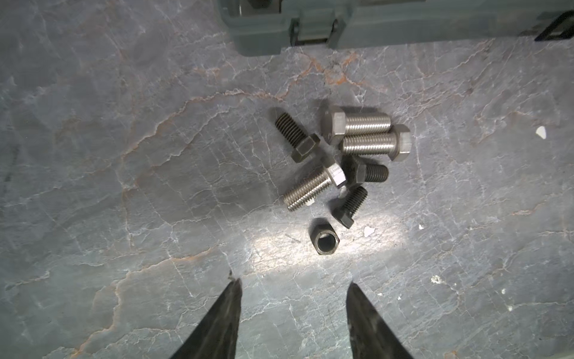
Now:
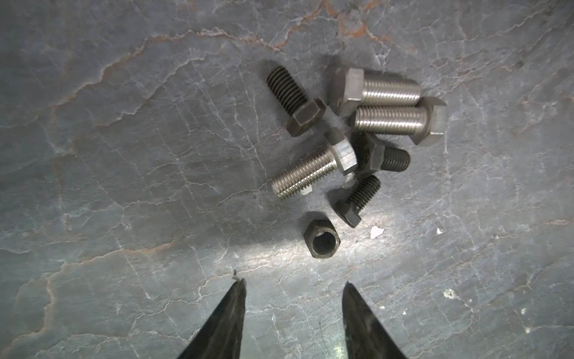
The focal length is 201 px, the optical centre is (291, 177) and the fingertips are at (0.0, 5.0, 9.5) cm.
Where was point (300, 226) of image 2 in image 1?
[307, 230]
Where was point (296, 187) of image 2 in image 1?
[302, 200]
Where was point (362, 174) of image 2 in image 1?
[351, 186]
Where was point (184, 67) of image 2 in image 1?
[214, 118]
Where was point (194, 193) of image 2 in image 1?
[224, 210]
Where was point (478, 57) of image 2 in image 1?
[435, 89]
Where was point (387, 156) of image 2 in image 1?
[369, 171]
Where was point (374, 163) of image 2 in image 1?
[359, 178]
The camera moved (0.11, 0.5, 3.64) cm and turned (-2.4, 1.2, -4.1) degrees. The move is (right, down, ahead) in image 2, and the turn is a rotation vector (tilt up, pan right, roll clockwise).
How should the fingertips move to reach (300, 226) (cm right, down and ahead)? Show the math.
In image 1: (307, 230)
Lens distortion: small
With the camera's turn undone = (307, 230) rotated by (2.4, -1.2, 4.1) degrees = (299, 222)
Shift in y = 222 - 226 = -4 px, too small to triangulate
Depth by eye ≈ 13.2 cm
Right of the camera ≈ 0.6 cm
Down from the camera ≈ 3.0 cm
Offset = (right, down, depth) - fingertips = (0.6, 3.0, 13.2) - (0.0, 5.0, 9.5) = (0.6, -2.0, 3.7) cm
Between the fingers? no
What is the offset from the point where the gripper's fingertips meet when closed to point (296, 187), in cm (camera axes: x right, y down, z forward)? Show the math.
In image 1: (302, 200)
Lens distortion: small
With the camera's turn undone = (302, 200) rotated by (2.4, -1.2, 4.1) degrees = (296, 192)
Shift in y = 192 - 187 = 5 px, too small to triangulate
Depth by eye ≈ 11.3 cm
Right of the camera = (x - centre x) · depth / focal length = (296 - 291) · 11.3 / 201 = 0.3 cm
Down from the camera = (y - centre y) · depth / focal length = (187 - 177) · 11.3 / 201 = 0.6 cm
Offset = (right, down, depth) - fingertips = (0.3, 0.6, 11.3) - (0.0, 5.0, 9.5) = (0.3, -4.4, 1.8) cm
Between the fingers? no
